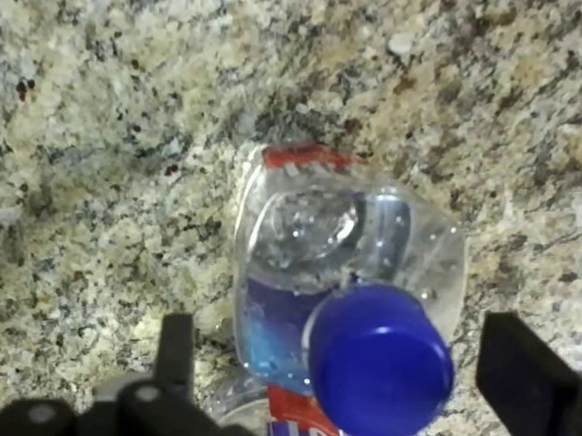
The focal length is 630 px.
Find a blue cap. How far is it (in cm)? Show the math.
Position in the image: (378, 351)
Edges: (334, 296), (417, 432)
Size in pixels = √((417 − 334)² + (432 − 296)²) = 159 px
Actual size ≈ 3.5 cm
Distance = focal length × actual size ÷ size in pixels = 630 × 3.5 ÷ 159 = 13.9 cm
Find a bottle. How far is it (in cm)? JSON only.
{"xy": [281, 414], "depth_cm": 25.8}
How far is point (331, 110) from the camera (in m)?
0.290
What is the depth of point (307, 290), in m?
0.176
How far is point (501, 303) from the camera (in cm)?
31.6
